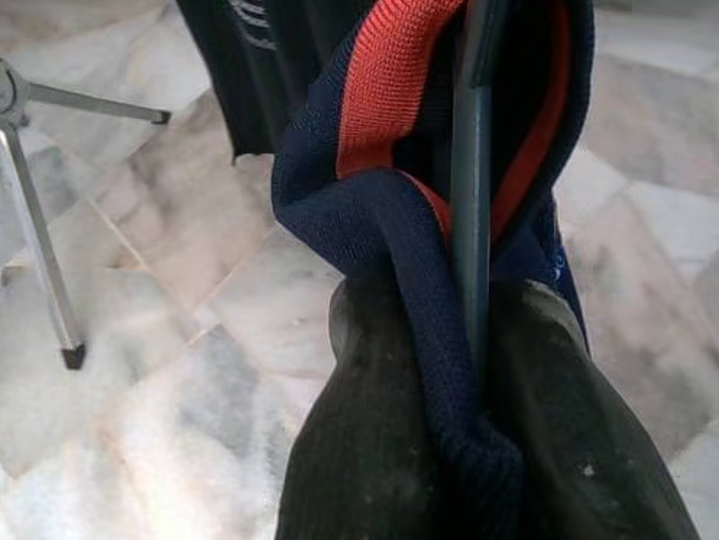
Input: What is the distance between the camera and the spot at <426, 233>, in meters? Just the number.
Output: 0.073
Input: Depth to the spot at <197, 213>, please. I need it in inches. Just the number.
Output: 37.6
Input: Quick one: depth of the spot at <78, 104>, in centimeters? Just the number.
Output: 85.1
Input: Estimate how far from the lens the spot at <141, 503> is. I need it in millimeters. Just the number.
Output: 762
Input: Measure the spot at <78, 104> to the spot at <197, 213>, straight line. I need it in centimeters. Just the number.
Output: 22.3
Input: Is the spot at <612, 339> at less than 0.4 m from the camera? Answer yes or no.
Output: no
